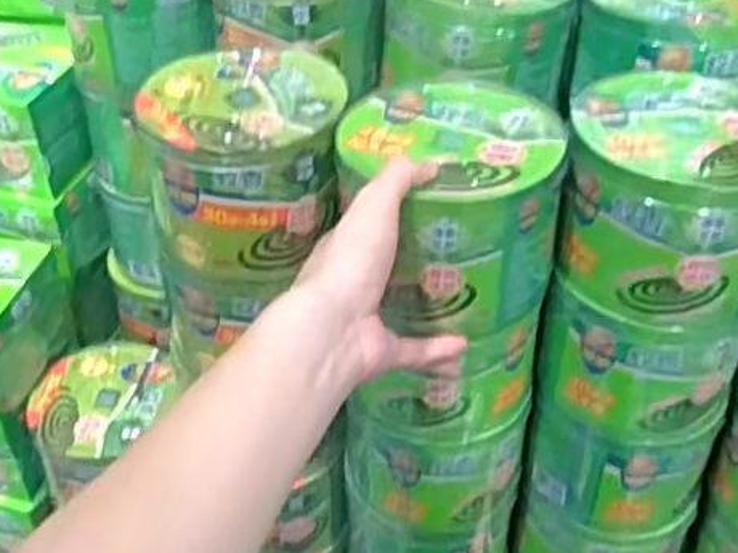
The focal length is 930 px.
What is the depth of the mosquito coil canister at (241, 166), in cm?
61.7
